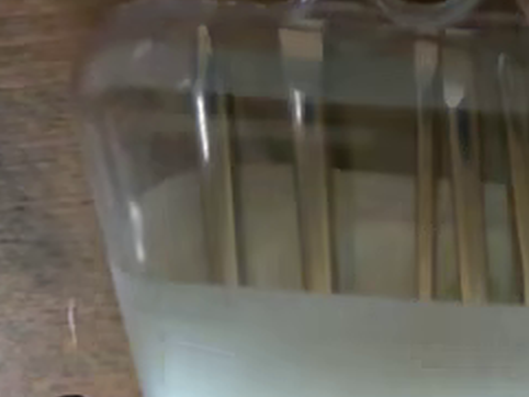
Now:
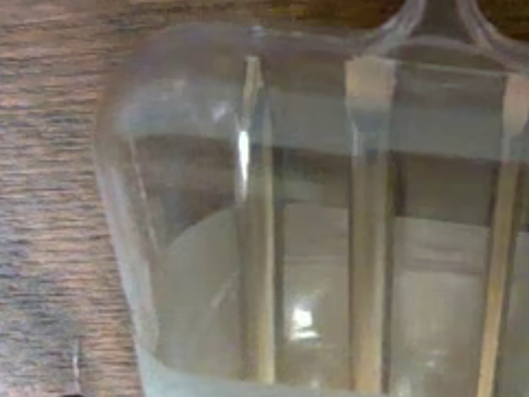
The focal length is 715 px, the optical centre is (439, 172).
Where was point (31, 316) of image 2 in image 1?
[32, 277]
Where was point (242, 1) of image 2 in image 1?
out of view
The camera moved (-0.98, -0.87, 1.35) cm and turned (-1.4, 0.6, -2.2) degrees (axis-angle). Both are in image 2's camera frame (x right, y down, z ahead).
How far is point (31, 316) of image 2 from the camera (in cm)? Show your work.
Match in image 1: (32, 277)
Lens distortion: small
Without the rotation = (32, 277) rotated by (1.4, -0.6, 2.2) degrees = (20, 244)
Parallax in y = 244 - 316 = -72 px
Pixels from centre = 244 - 172 = 72 px
Depth = (focal length * move down - pixels from centre * move ahead) / parallax = (715 * (-0.87) - 72 * 1.35) / (-72) = (-622.05 - 97.2) / (-72) = -719.25 / (-72) = 10.0 cm
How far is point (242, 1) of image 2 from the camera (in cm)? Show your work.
Match in image 1: out of view, so can't triangulate
Depth by eye: about 7.9 cm
